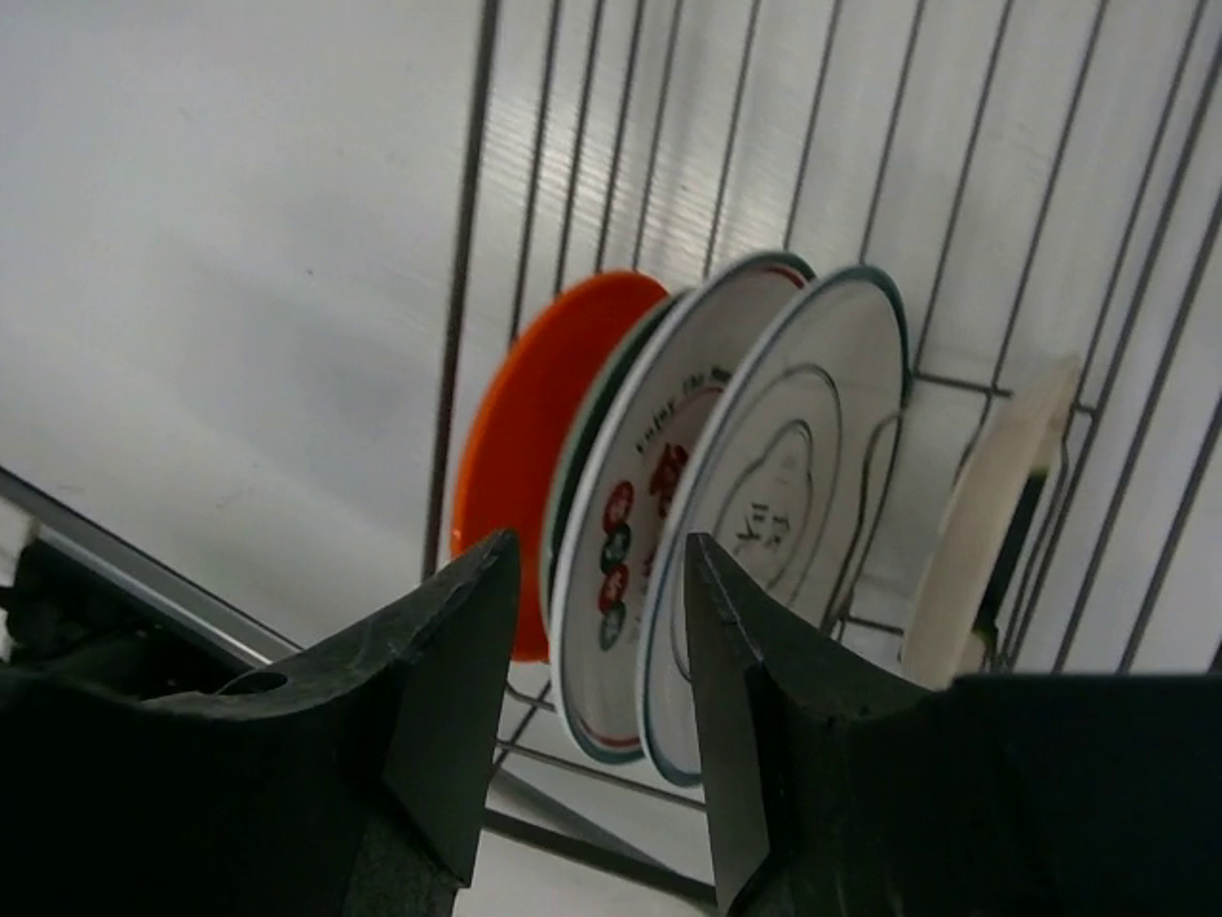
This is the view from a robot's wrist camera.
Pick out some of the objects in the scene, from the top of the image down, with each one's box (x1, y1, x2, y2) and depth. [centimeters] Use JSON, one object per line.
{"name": "metal dish rack", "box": [422, 0, 1222, 902], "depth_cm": 32.3}
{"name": "white plate", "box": [550, 252, 811, 764], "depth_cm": 21.1}
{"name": "orange plate", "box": [451, 271, 666, 661], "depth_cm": 22.9}
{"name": "white plate", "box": [538, 290, 689, 621], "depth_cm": 21.6}
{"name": "white plate", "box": [901, 357, 1081, 690], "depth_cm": 21.1}

